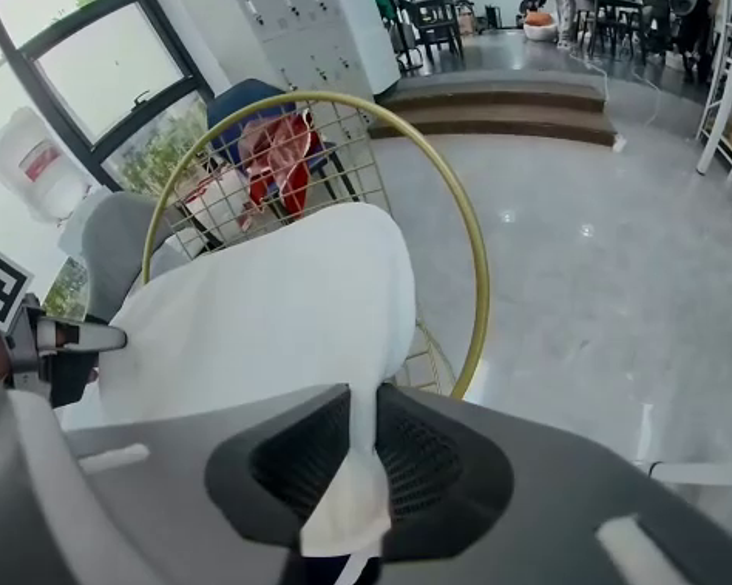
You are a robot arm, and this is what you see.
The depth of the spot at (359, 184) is 136.2 centimetres.
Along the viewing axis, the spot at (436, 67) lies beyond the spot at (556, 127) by 72.3 centimetres.
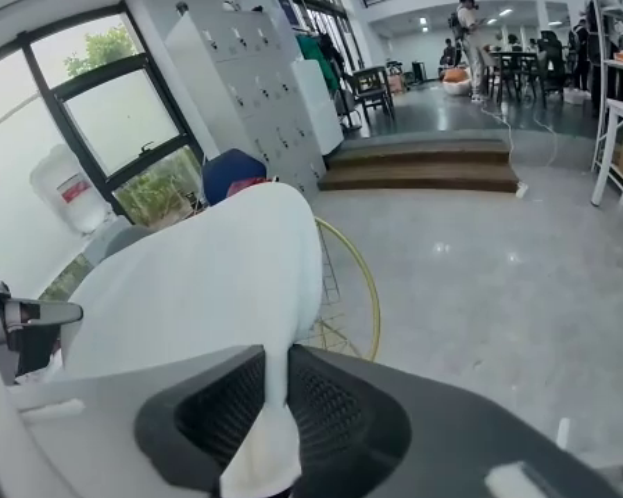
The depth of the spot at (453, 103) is 257.1 centimetres.
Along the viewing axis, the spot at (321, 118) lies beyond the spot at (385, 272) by 84.8 centimetres.
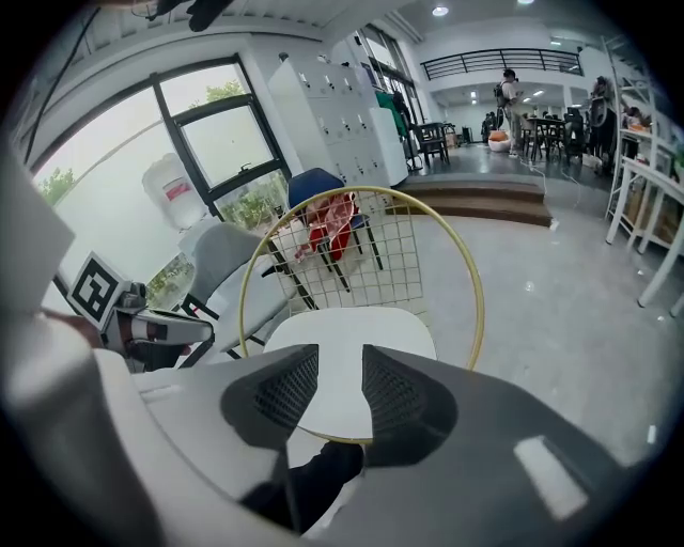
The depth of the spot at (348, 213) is 102.0 centimetres.
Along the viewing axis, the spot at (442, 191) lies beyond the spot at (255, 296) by 92.5 centimetres.
